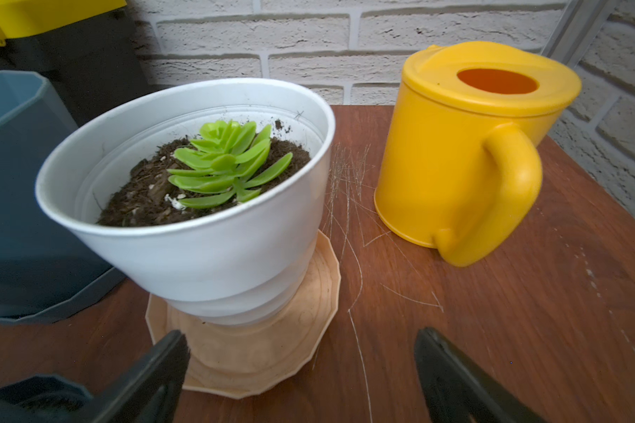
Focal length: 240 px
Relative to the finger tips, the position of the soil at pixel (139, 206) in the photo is higher.
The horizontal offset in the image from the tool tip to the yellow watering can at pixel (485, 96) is 9.6 cm to the right.
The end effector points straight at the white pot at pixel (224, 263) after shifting 2.9 cm to the left and 3.3 cm up.
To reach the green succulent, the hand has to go left.
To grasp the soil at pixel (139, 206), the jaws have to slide left.
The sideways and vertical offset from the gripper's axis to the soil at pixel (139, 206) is 8.2 cm to the left and 3.6 cm up.
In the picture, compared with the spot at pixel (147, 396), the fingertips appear higher.
